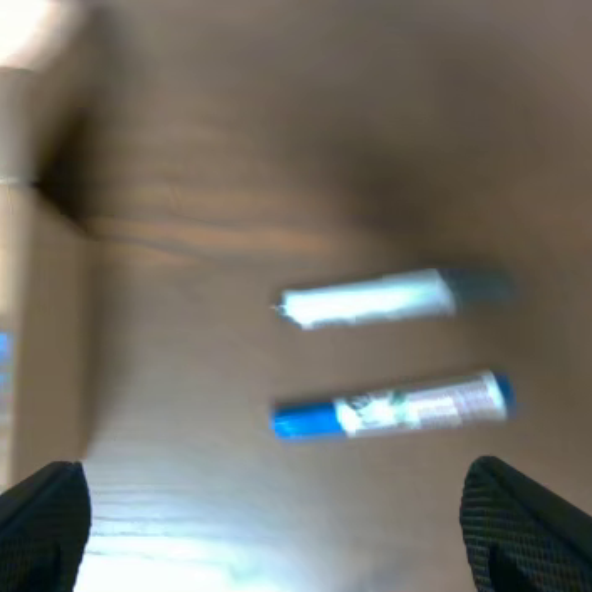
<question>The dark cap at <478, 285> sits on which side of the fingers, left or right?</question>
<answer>Right.</answer>
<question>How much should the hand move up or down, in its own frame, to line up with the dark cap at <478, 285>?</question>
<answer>Down: 5.9 centimetres.</answer>
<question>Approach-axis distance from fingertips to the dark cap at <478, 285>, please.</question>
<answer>23.5 centimetres.</answer>
